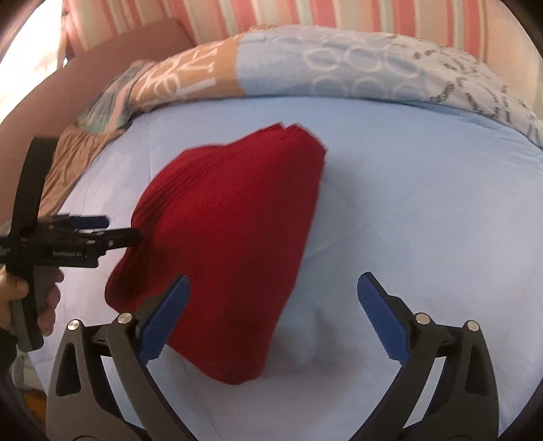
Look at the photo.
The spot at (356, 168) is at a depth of 28.0 centimeters.
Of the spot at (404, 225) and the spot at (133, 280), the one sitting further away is the spot at (404, 225).
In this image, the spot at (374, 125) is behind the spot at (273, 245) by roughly 17.6 centimeters.
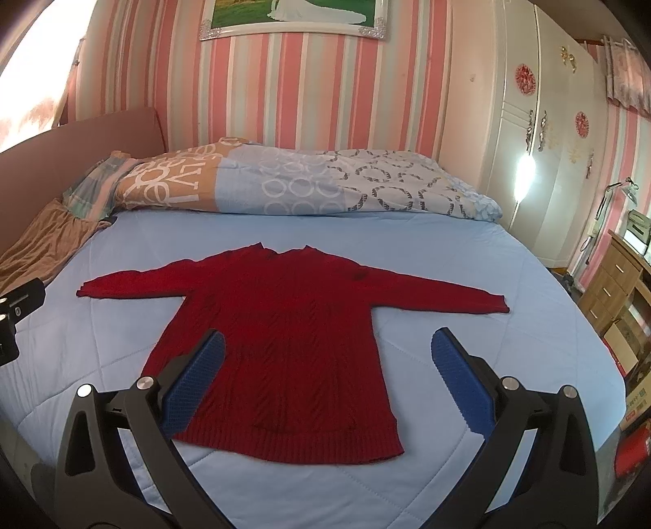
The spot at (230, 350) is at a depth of 39.2 centimeters.
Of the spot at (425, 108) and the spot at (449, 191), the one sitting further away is the spot at (425, 108).
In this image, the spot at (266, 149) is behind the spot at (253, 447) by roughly 94.5 centimeters.
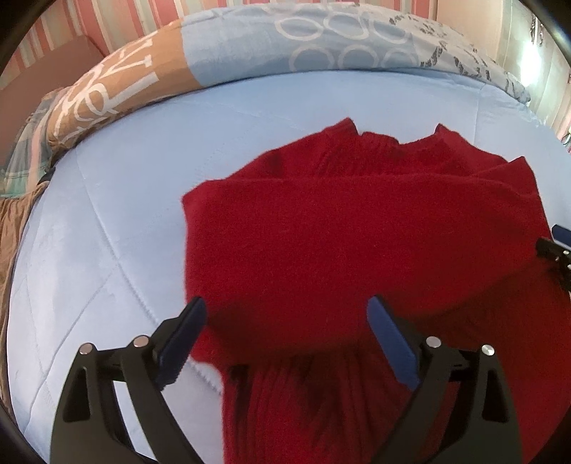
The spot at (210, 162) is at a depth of 23.0 centimeters.
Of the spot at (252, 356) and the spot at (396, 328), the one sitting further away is the spot at (252, 356).
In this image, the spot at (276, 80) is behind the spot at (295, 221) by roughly 18.8 centimeters.
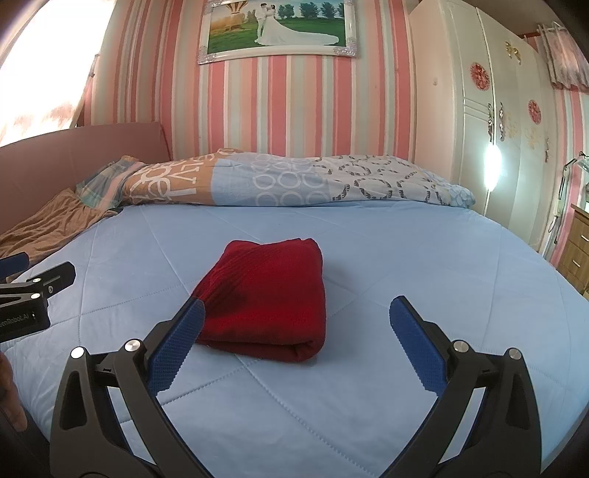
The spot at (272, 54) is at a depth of 138.9 centimeters.
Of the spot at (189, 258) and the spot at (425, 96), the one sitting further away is the spot at (425, 96).
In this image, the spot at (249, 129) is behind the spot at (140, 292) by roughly 131.5 centimeters.
